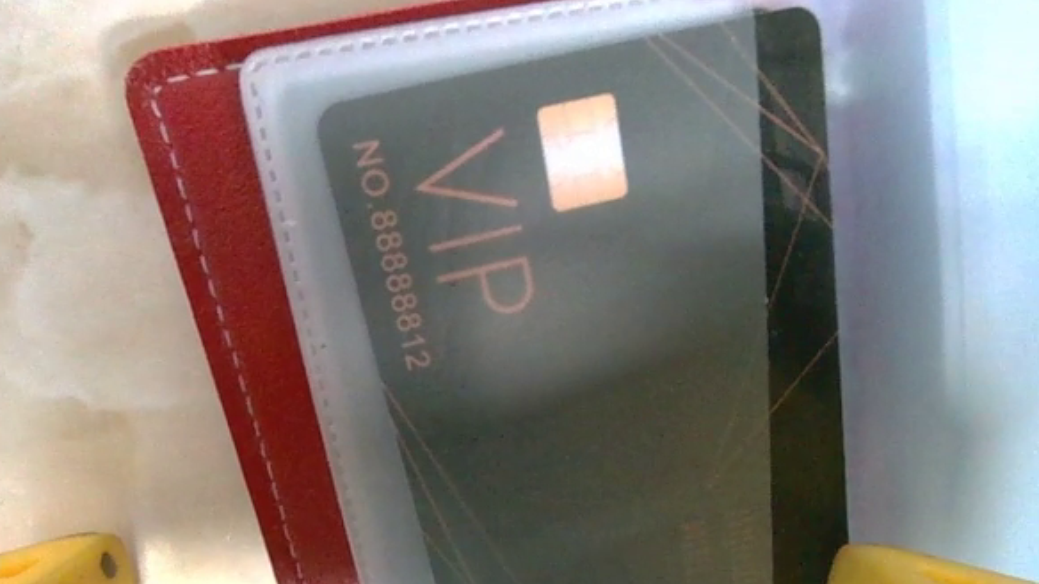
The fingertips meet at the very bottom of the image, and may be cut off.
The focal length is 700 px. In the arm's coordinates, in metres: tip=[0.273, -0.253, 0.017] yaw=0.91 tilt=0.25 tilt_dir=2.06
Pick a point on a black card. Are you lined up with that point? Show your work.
Black card: at (628, 422)
Where the gripper would land: (479, 574)
Gap right in the picture ≈ 0.018 m
Gap up in the picture ≈ 0.023 m
Picture right, in the arm's axes = (cos(yaw), sin(yaw)) = (cos(0.91), sin(0.91)) = (0.614, 0.790)
Picture up, in the arm's axes = (-sin(yaw), cos(yaw)) = (-0.790, 0.614)
Move = gap right × picture right + gap up × picture up = 0.018 × (0.614, 0.790) + 0.023 × (-0.790, 0.614) = (-0.007, 0.028) m
New position = tip + move = (0.273, -0.253) + (-0.007, 0.028) = (0.266, -0.225) m
Distance to move = √((-0.007)² + 0.028²) = 0.029 m
Lined up (within 0.02 m)? 0.029 ≥ 0.02, so no
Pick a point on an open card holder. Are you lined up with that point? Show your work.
Open card holder: at (210, 333)
Where the gripper would land: (479, 574)
Gap right in the picture ≈ -0.032 m
Gap up in the picture ≈ 0.033 m
Picture right, in the arm's axes = (cos(yaw), sin(yaw)) = (cos(0.91), sin(0.91)) = (0.614, 0.790)
Picture up, in the arm's axes = (-sin(yaw), cos(yaw)) = (-0.790, 0.614)
Move = gap right × picture right + gap up × picture up = -0.032 × (0.614, 0.790) + 0.033 × (-0.790, 0.614) = (-0.046, -0.005) m
New position = tip + move = (0.273, -0.253) + (-0.046, -0.005) = (0.227, -0.258) m
Distance to move = √((-0.046)² + (-0.005)²) = 0.046 m
Lined up (within 0.02 m)? 0.046 ≥ 0.02, so no
